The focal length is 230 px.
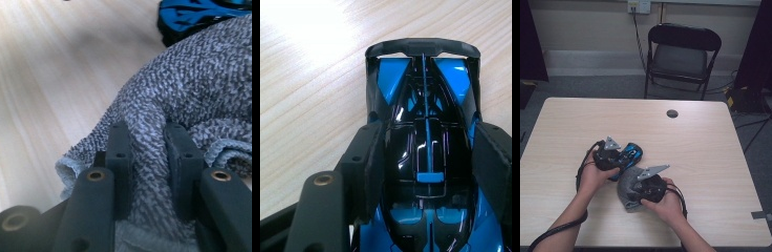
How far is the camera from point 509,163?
65mm

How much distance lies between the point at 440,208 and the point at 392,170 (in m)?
0.024

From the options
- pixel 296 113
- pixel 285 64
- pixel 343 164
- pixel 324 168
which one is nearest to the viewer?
pixel 343 164

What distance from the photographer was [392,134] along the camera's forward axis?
3.80 inches

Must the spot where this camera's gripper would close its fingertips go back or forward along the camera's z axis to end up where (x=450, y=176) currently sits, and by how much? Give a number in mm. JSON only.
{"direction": "back", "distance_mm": 25}

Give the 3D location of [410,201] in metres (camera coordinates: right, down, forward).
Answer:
(0.010, 0.029, 0.087)

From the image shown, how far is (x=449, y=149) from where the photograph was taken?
0.090 meters

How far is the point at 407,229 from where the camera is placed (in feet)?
0.275

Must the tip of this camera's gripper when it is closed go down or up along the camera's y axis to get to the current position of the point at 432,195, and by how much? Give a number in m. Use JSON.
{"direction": "down", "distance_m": 0.019}

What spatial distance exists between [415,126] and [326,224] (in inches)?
2.14

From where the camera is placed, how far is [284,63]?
0.604 feet

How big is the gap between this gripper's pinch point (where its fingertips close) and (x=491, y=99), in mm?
73

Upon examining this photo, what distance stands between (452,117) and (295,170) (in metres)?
0.097

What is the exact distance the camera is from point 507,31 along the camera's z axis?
0.186 m

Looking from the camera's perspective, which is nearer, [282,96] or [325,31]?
[282,96]

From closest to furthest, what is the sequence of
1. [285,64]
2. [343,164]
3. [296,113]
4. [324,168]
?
1. [343,164]
2. [324,168]
3. [296,113]
4. [285,64]

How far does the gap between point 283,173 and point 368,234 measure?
7.7 cm

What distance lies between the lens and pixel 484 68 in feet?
0.550

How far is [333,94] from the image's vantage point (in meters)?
0.166

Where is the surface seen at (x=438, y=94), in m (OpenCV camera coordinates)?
(0.025, -0.015, 0.107)

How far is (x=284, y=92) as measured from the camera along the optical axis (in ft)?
0.556

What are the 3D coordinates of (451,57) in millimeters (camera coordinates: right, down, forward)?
(37, -39, 125)

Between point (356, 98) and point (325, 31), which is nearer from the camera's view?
point (356, 98)

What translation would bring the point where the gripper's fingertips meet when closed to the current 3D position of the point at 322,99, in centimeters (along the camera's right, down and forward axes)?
(-6.4, -2.6, 5.2)

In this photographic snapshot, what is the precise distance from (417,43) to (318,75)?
8.4 centimetres

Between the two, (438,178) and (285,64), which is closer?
(438,178)

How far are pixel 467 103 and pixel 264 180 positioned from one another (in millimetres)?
121
